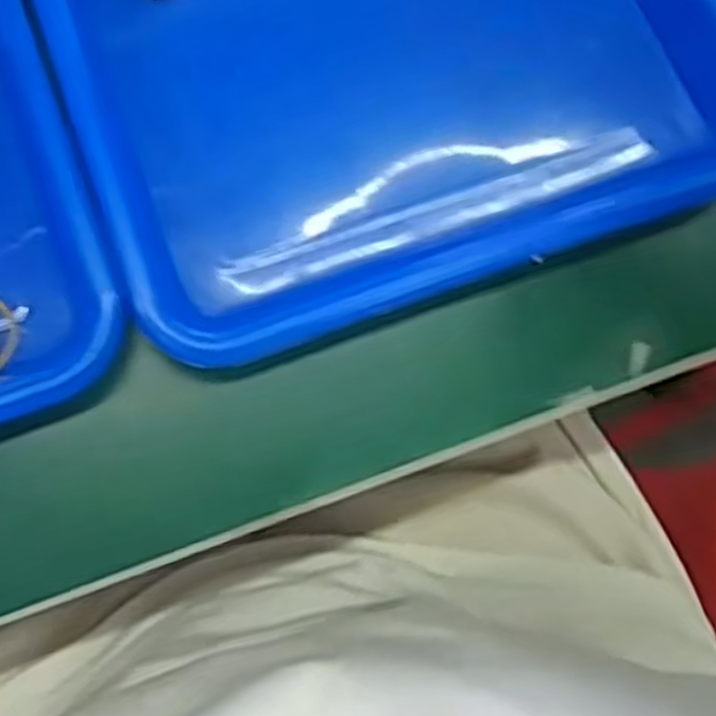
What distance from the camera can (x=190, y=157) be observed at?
320 millimetres

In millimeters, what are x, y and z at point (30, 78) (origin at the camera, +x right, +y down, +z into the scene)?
(-120, -103, 284)

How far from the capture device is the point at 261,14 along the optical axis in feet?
1.076

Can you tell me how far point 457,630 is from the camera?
34.3 cm

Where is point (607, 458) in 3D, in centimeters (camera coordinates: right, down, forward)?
(14.2, 5.2, 56.6)

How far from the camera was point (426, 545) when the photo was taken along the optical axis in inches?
19.95

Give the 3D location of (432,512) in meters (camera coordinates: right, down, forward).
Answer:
(0.036, 0.079, 0.503)

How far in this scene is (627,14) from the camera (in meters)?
0.343

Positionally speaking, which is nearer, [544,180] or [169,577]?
[544,180]

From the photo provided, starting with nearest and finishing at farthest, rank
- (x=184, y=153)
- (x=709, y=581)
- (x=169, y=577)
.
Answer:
(x=184, y=153) < (x=169, y=577) < (x=709, y=581)

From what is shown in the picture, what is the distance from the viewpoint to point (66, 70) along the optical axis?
287 mm

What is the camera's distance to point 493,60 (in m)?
0.341

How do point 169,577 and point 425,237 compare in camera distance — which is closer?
point 425,237

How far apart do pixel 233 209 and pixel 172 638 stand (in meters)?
0.237

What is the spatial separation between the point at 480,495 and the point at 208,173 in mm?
256

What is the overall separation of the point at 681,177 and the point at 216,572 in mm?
320

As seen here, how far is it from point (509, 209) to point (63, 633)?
337 mm

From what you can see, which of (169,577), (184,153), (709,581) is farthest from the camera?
(709,581)

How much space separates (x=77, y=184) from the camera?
285 millimetres

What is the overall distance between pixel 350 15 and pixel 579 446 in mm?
315

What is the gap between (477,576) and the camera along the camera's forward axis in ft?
1.623

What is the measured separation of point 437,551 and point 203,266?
9.89 inches
